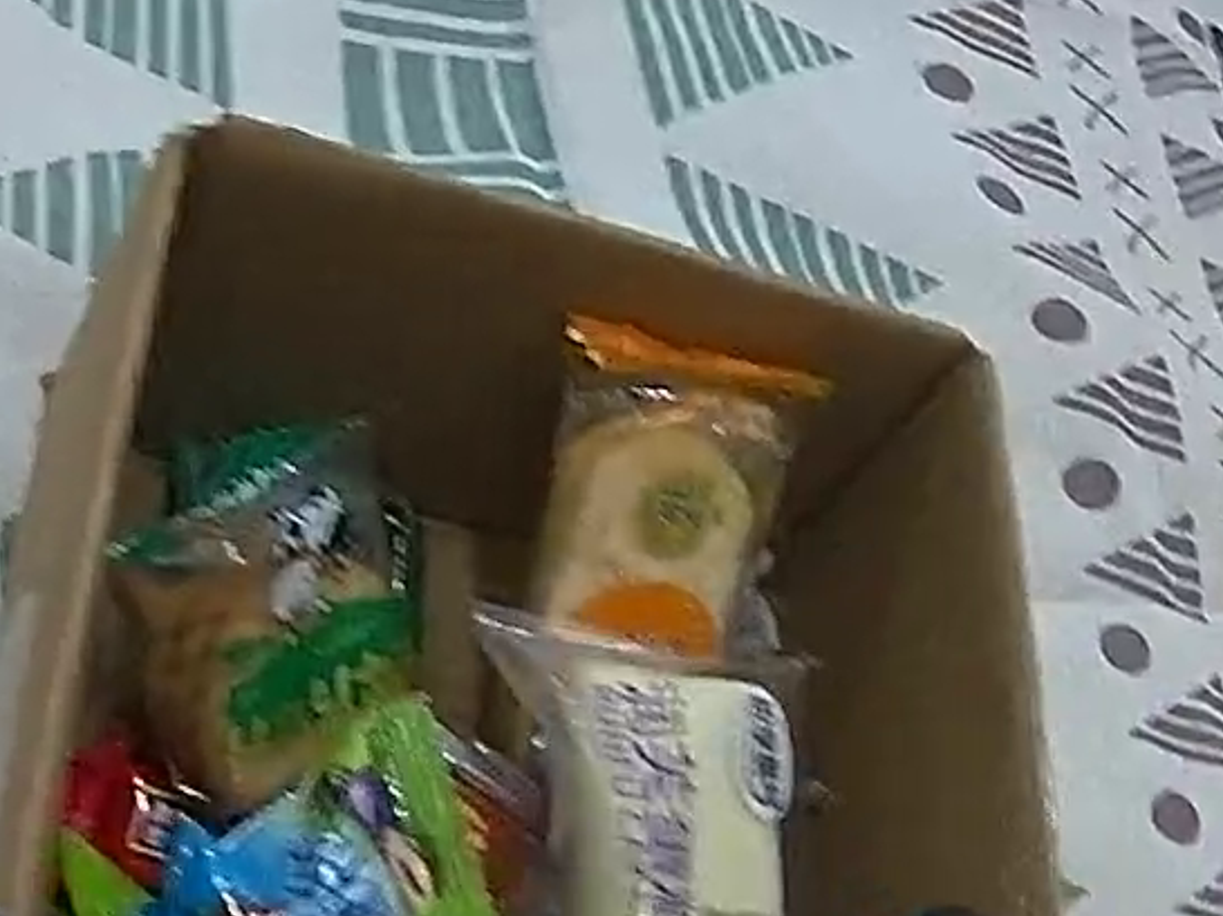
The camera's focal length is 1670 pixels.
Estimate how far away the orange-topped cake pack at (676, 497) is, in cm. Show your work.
Physical span ≈ 4.2 cm
Opposite edges: (551, 464), (771, 523)
Span in pixels = √((771 − 551)² + (523 − 464)²) = 228 px
Depth = focal length × physical span ÷ span in pixels = 1670 × 4.2 ÷ 228 = 30.8 cm
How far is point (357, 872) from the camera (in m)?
0.252
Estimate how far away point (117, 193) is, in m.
0.373
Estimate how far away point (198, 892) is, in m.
0.248
